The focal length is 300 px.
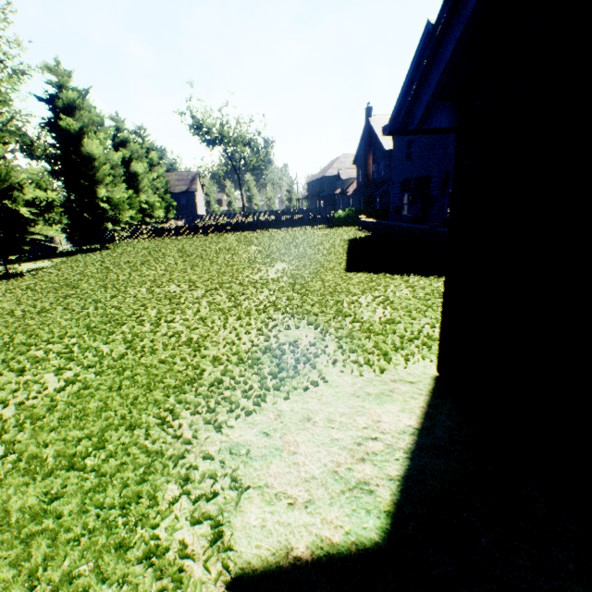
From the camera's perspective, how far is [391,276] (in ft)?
30.1

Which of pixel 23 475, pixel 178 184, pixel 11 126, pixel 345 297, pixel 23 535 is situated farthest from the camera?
pixel 178 184

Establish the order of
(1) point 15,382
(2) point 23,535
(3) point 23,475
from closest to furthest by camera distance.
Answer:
(2) point 23,535 < (3) point 23,475 < (1) point 15,382

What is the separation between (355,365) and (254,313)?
3038mm

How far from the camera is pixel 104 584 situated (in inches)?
80.7

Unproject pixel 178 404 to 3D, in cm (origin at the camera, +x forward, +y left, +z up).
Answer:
(390, 155, -143)

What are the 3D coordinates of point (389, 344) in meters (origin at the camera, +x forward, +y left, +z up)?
(5.08, -1.61, -0.83)

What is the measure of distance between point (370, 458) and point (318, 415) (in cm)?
79

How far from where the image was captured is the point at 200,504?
8.28 ft

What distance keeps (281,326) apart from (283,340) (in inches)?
31.3

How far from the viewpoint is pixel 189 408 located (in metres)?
3.77

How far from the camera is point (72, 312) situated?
7.78 metres

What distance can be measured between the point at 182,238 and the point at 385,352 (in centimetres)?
2535

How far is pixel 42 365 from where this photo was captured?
5164 millimetres

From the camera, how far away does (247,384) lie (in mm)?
4223

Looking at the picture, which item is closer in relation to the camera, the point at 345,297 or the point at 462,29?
the point at 462,29

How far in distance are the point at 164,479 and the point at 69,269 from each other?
50.2 feet

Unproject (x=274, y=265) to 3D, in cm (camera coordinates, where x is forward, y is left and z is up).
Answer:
(1193, 88, 121)

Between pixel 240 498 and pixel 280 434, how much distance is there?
0.80 m

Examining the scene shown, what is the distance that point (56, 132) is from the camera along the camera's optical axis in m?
19.9

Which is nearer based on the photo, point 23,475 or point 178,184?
point 23,475

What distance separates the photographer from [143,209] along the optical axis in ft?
105

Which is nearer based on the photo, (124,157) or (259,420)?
(259,420)
